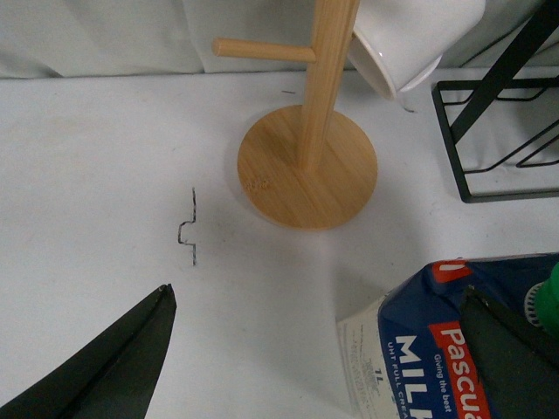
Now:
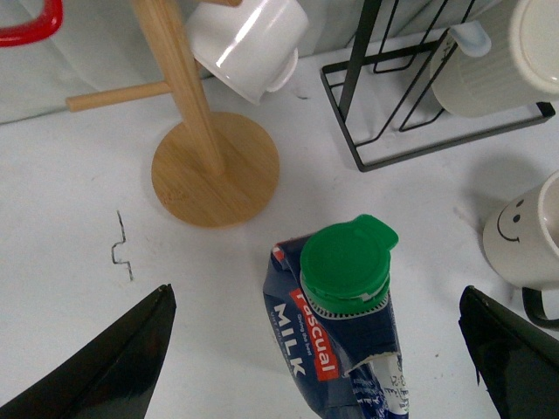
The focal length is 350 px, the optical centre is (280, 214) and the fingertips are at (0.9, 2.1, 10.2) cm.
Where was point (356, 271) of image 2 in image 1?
out of view
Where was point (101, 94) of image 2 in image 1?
[249, 44]
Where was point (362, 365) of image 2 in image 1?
out of view
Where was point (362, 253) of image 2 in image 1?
out of view
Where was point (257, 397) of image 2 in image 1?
out of view
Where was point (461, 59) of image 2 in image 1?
out of view
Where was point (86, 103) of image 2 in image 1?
[233, 49]
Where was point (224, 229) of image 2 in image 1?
[304, 231]
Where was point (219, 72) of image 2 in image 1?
[373, 48]
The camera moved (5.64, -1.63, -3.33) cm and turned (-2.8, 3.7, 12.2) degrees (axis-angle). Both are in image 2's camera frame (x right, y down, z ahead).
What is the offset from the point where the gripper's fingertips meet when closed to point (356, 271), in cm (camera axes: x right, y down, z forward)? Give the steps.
Same point in image 1: out of view, so can't triangulate
Estimated depth: about 11.7 cm
Right of the camera = (x - centre x) * depth / focal length = (356 - 280) * 11.7 / 350 = 2.5 cm
Down from the camera = (y - centre y) * depth / focal length = (271 - 214) * 11.7 / 350 = 1.9 cm
From the fingertips = (right, down, depth) - fingertips = (2.5, 1.9, 11.7) - (0.9, 2.1, 10.2) = (1.6, -0.2, 1.5) cm
Between the fingers? maybe
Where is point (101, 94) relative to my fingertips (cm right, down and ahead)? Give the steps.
Same point in image 1: (249, 44)
Lens distortion: small
With the camera's turn undone = (249, 44) rotated by (2.8, -3.7, -12.2) degrees = (187, 34)
Shift in x = 187 - 101 = 86 px
Pixels from centre = 187 - 280 = -93 px
Depth = (focal length * move right - pixels from centre * move ahead) / shift = (350 * 5.64 - (-93) * (-3.33)) / 86 = (1974 - 309.69) / 86 = 1664.31 / 86 = 19.4 cm
Right of the camera: about -10.1 cm
Down from the camera: about -6.7 cm
From the fingertips = (right, down, depth) - fingertips = (-10.1, -6.7, 19.4) - (0.9, 2.1, 10.2) = (-11.0, -8.8, 9.2) cm
Between the fingers? no
